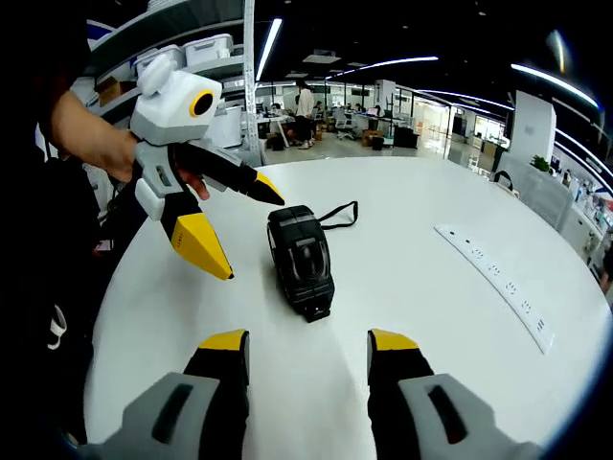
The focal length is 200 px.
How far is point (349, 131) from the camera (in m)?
4.58
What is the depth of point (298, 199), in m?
0.39
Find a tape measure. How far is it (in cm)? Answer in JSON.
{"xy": [302, 260], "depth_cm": 16.2}
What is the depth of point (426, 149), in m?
4.00
